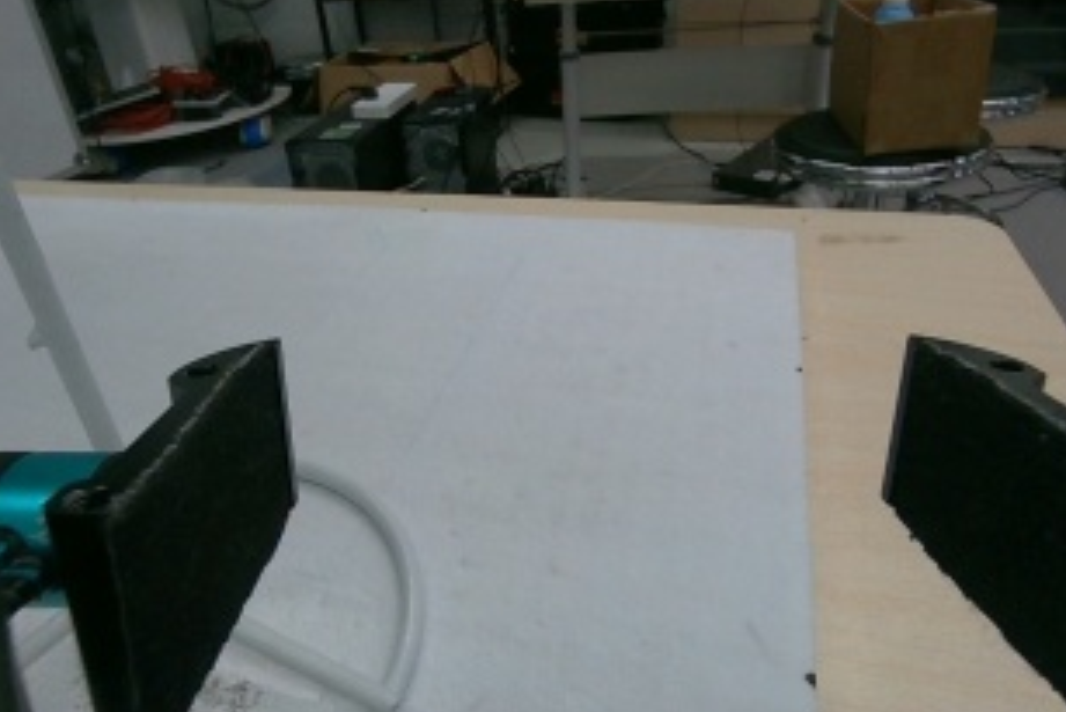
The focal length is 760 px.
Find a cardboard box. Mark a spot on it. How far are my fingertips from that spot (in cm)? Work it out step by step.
Where the fingertips would meet: pixel (569, 393), depth ≈ 11.2 cm
Cardboard box: pixel (911, 64), depth ≈ 100.3 cm
Forward = object depth − fingertip depth = 100.3 − 11.2 = 89.1 cm
Right of the fingertips ≈ 52.9 cm
Down from the fingertips ≈ -38.8 cm
Total distance = √(forward² + right² + down²) = √(89.1² + 52.9² + (-38.8)²) = 110.6 cm
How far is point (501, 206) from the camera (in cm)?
42.3
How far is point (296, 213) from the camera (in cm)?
43.1
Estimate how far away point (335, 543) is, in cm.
21.2
